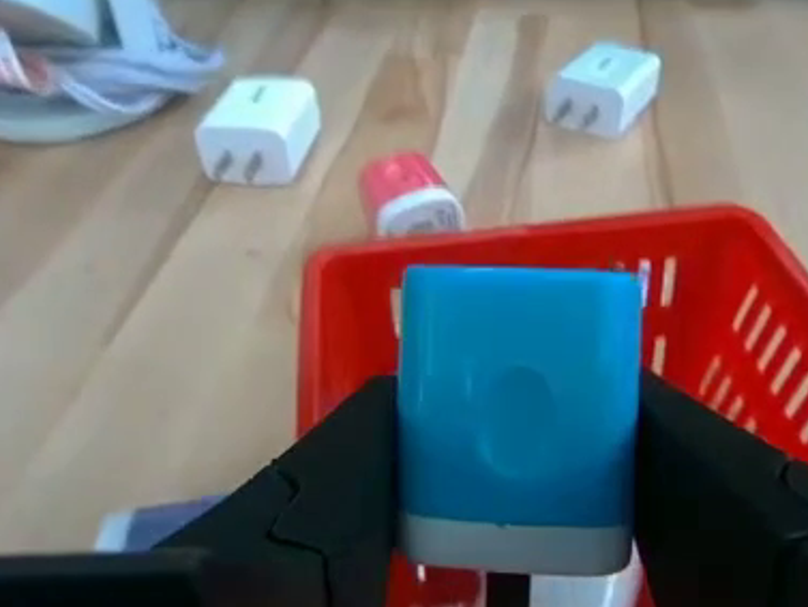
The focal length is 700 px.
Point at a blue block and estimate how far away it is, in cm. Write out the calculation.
Location: (519, 417)
Opposite edges: (513, 573), (522, 268)
Span in the image = sqrt((522 - 513)**2 + (573 - 268)**2) = 305 px
Physical span ~ 3.9 cm
Depth = focal length * physical span / span in the image = 700 * 3.9 / 305 = 9.0 cm
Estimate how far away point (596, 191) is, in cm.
28.3
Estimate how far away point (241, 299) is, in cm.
24.2
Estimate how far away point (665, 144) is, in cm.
30.9
